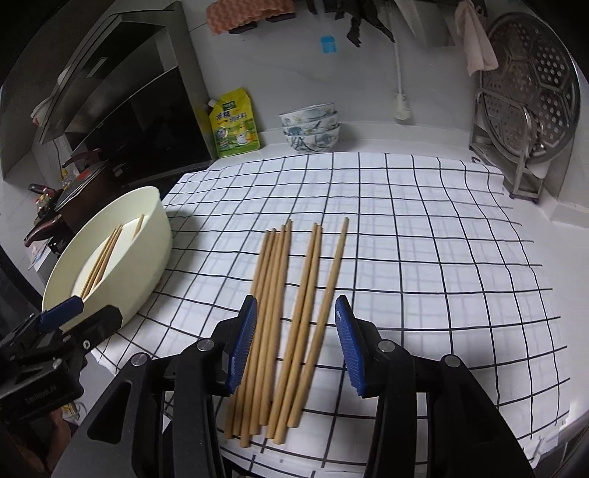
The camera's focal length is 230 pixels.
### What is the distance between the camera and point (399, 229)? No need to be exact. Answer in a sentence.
The distance between the camera and point (399, 229) comes out to 253 millimeters.

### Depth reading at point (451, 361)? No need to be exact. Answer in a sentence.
From the look of it, point (451, 361) is 62 millimeters from the camera.

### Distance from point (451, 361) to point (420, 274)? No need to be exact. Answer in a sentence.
The real-world distance between point (420, 274) and point (451, 361) is approximately 161 millimeters.

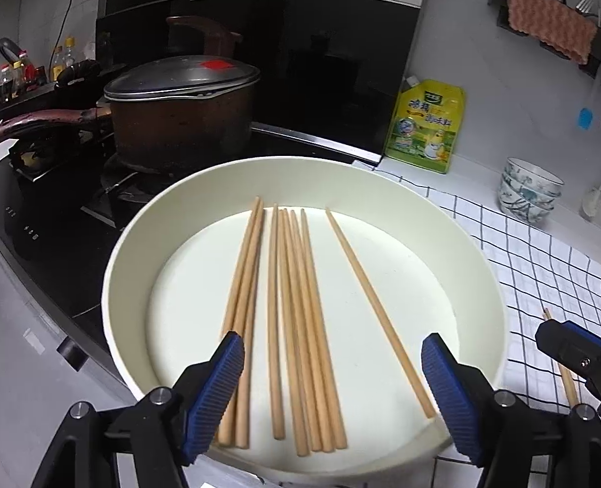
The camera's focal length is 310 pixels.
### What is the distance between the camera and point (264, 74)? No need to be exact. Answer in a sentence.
The distance between the camera and point (264, 74) comes out to 523 millimeters.

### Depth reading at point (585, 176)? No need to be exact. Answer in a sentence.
From the look of it, point (585, 176) is 409 millimeters from the camera.

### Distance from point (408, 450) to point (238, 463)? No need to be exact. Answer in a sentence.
The real-world distance between point (238, 463) and point (408, 450) is approximately 97 millimeters.

